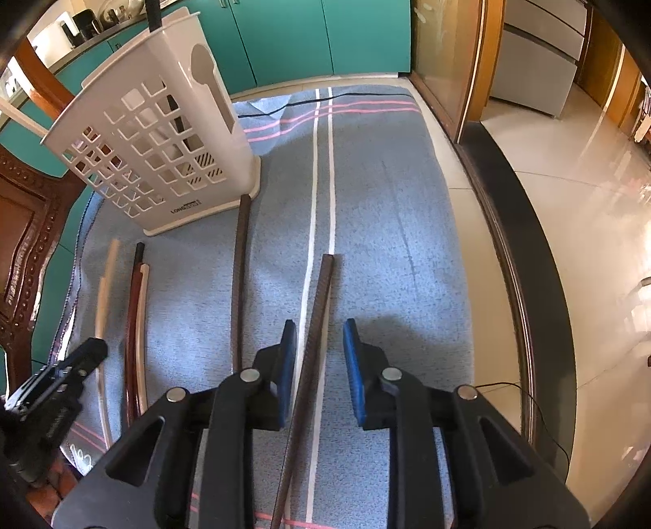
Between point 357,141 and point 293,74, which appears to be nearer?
point 357,141

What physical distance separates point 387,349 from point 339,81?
1.431 metres

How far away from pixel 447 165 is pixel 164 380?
0.976 metres

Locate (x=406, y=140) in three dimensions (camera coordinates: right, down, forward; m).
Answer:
(0.078, -0.113, 0.199)

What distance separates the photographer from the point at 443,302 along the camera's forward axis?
13.9 cm

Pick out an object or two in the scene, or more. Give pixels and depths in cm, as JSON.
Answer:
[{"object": "basket", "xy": [162, 147], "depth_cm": 15.2}, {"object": "dark brown chopstick", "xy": [322, 294], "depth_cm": 16.4}]

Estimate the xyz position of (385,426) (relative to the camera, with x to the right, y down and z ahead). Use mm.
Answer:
(21, 52, 66)

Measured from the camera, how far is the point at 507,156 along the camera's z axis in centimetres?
77.6

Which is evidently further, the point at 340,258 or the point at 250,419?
the point at 340,258

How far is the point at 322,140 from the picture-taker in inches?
8.55

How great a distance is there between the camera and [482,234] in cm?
66.5

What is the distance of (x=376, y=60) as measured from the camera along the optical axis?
99.8cm

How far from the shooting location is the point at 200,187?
19.9 centimetres

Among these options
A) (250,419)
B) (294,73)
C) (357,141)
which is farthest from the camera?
(294,73)

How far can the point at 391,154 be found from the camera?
0.196 meters

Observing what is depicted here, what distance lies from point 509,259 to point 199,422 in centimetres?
81.4

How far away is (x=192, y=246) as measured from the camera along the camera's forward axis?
0.206 m

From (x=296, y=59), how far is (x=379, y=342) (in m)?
1.421
